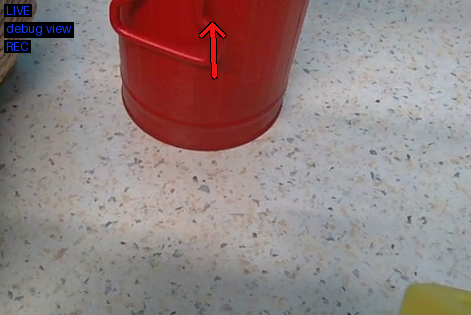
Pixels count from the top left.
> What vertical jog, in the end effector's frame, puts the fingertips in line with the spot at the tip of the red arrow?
Up 1.7in
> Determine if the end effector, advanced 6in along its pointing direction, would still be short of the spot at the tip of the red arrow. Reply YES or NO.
NO
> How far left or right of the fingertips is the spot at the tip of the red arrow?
Right 0.4in
